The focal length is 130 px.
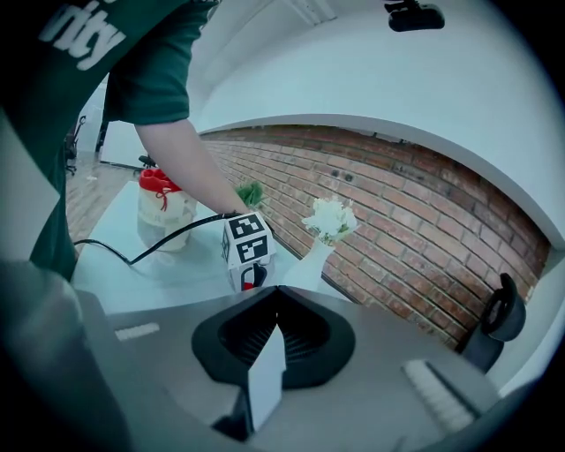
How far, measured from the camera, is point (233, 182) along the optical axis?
121.7 cm

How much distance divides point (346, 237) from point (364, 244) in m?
0.08

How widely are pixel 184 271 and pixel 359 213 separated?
2.118ft

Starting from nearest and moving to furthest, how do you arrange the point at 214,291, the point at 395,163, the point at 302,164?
the point at 214,291 < the point at 395,163 < the point at 302,164

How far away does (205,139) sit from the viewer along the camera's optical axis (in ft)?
7.54

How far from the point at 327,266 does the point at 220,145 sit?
76.64 inches

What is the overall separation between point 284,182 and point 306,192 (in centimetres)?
18.0

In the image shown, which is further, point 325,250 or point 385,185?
point 385,185

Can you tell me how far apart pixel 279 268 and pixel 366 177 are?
0.53 metres

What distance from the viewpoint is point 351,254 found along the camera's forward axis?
1.700ft

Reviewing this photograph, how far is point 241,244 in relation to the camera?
0.633ft

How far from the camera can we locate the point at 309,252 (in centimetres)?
36.5

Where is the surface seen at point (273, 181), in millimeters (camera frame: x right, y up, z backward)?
(-49, 272, -865)

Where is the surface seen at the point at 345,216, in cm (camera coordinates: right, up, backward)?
(14.0, 1.2, -27.1)

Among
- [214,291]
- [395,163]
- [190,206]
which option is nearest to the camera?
[214,291]

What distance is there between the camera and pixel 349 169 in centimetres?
55.0

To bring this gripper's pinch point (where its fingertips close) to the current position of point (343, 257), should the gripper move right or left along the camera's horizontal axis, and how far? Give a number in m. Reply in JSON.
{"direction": "right", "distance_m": 0.282}

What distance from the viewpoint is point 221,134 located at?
5.484 feet

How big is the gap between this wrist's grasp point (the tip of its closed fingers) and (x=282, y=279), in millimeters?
374

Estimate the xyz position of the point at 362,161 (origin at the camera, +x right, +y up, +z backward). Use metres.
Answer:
(0.365, 0.273, -0.511)

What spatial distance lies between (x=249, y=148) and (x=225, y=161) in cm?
46.5

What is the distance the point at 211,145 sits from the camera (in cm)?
191.7

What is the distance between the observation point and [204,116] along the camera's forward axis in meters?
2.28

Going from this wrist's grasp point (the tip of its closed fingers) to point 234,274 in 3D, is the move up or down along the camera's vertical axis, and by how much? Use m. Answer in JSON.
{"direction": "down", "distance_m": 0.056}

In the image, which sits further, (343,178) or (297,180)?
(297,180)

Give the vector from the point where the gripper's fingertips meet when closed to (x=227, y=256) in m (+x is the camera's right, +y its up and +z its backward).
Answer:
(-0.080, -0.003, -0.099)

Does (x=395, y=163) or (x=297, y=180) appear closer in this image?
(x=395, y=163)
